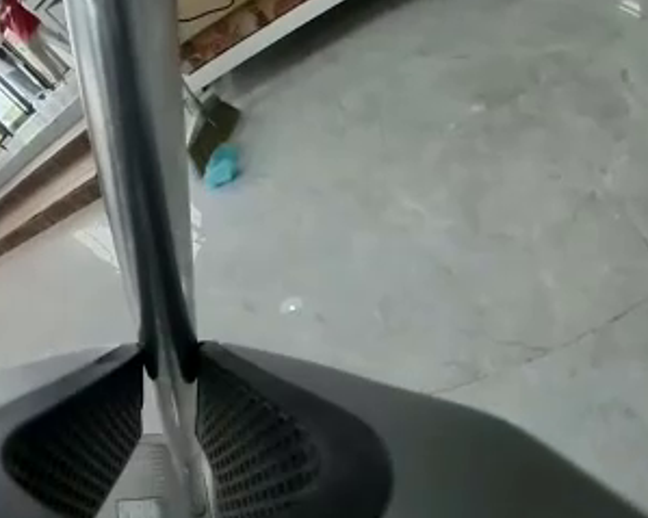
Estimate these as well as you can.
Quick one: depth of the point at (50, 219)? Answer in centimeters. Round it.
That's 112 cm.

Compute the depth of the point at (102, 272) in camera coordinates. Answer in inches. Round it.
32 in.

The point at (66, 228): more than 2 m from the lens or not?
no

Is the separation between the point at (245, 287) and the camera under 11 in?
no

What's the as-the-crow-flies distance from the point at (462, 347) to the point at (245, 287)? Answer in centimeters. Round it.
About 37 cm.

